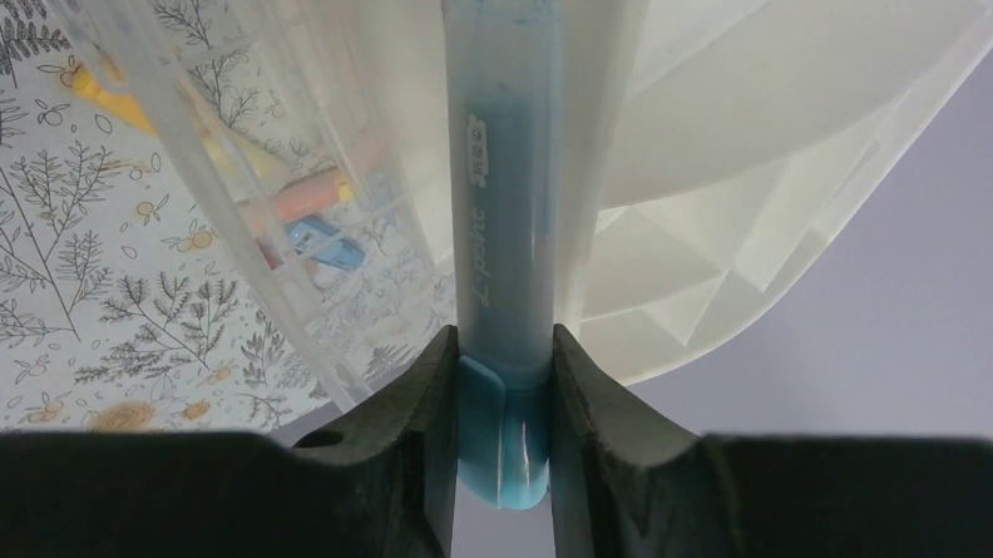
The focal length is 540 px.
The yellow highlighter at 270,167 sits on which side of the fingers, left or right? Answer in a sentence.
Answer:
Aligning the TCP with the yellow highlighter at 270,167 requires a shift to the left.
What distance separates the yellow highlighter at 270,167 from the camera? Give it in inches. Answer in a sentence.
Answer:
The yellow highlighter at 270,167 has a depth from the camera of 12.9 inches.
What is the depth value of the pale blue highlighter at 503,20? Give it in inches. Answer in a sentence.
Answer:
The camera is separated from the pale blue highlighter at 503,20 by 3.5 inches.
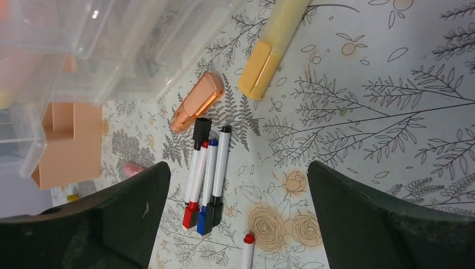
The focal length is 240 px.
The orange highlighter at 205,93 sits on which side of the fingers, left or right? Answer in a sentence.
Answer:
Aligning the TCP with the orange highlighter at 205,93 requires a shift to the left.
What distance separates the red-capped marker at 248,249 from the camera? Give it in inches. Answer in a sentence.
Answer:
The red-capped marker at 248,249 has a depth from the camera of 8.9 inches.
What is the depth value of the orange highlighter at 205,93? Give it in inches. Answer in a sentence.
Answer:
The camera is separated from the orange highlighter at 205,93 by 9.2 inches.
